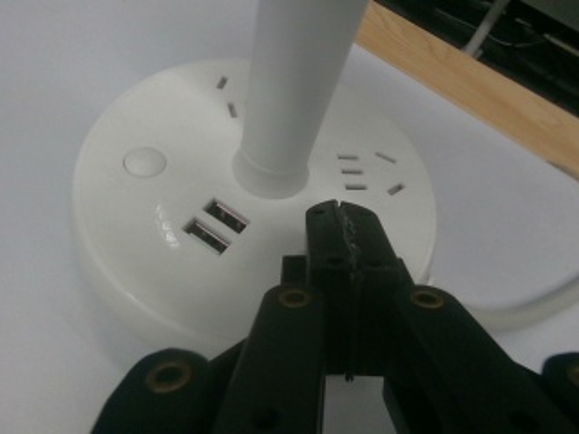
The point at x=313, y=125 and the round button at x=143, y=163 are 5.3 cm apart.
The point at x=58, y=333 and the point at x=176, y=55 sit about 13.7 cm from each other.
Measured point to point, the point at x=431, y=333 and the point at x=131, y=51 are 18.7 cm apart.
